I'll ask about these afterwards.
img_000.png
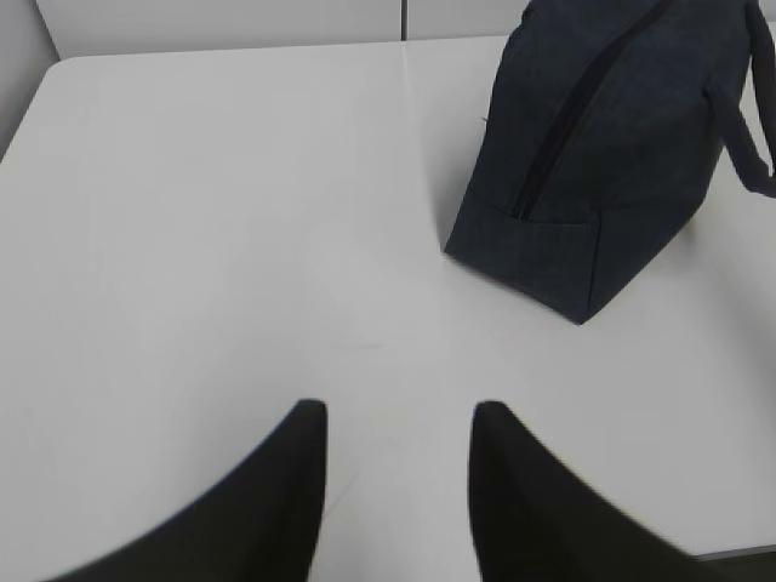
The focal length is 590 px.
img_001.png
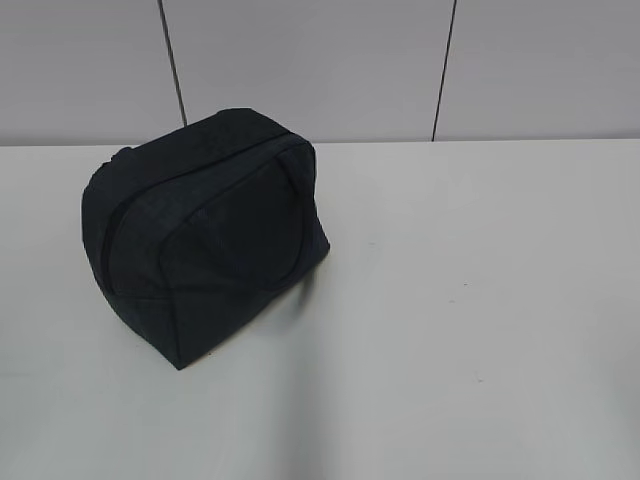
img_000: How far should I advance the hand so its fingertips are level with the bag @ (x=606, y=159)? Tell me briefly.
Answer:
0.249 m or so.
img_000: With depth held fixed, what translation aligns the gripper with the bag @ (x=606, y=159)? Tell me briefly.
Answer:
Adjust 0.122 m right and 0.012 m up.
